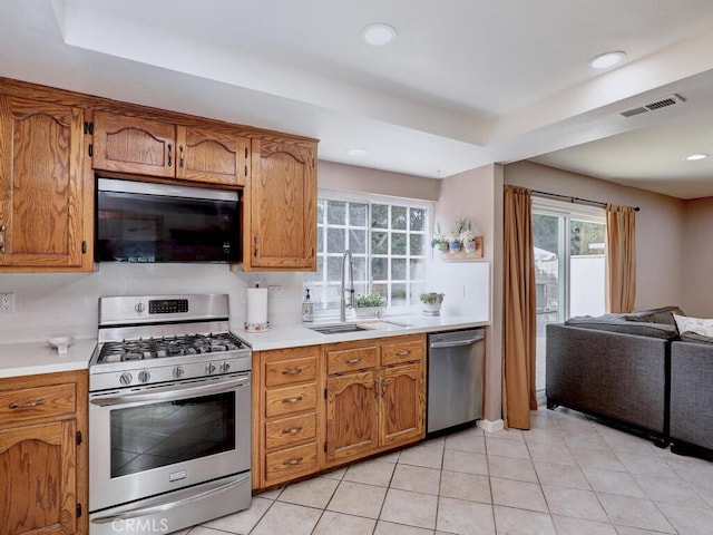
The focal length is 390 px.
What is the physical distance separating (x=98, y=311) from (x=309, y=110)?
174cm

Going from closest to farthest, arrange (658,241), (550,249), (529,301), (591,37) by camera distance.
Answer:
1. (591,37)
2. (529,301)
3. (550,249)
4. (658,241)

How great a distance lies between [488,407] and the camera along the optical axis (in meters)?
3.29

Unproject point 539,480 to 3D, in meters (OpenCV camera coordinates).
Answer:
(1.16, 1.36, 2.51)

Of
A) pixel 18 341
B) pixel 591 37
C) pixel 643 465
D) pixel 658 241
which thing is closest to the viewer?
pixel 591 37

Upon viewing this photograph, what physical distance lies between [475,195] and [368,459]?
231 cm

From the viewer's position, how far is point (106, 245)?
7.18 ft

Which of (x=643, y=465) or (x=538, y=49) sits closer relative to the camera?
(x=538, y=49)

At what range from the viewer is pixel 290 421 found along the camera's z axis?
2.40 m

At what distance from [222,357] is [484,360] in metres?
2.14

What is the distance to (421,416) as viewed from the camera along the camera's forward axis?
117 inches

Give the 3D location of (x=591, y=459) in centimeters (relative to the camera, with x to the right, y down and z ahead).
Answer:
(166, 136, 279)

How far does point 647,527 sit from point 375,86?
280 centimetres

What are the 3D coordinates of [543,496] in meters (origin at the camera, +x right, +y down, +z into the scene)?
(1.10, 1.35, 2.33)

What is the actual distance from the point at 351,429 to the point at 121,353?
148 centimetres

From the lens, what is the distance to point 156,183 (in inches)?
91.7

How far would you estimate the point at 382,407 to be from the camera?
2779 mm

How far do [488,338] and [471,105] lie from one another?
1819mm

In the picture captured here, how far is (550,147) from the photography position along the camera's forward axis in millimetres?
2898

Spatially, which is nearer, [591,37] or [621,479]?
[591,37]

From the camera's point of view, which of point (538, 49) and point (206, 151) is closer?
point (538, 49)

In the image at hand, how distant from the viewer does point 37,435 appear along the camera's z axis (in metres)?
1.77

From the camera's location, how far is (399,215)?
3.82 meters
